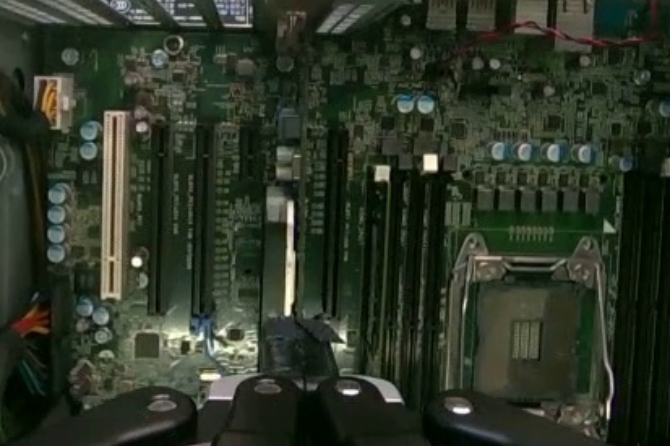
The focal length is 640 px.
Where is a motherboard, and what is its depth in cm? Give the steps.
Position in the image: (406, 184)
Edge pixels: (49, 189), (625, 215)
Apparent span = sqrt((625 - 49)**2 + (215 - 189)**2) = 577 px
Actual span ~ 27.2 cm
Depth = focal length * actual span / apparent span = 640 * 27.2 / 577 = 30.2 cm
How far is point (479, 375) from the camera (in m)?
0.305
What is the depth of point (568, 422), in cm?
30.4
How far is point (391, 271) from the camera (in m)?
0.301
